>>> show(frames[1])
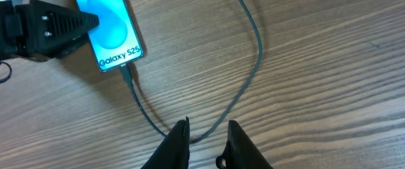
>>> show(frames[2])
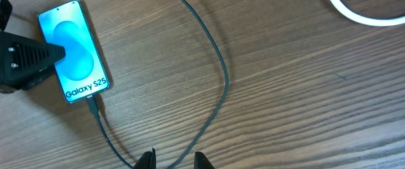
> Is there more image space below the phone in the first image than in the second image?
yes
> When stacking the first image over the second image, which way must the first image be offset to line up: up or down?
down
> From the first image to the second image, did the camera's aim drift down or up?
up
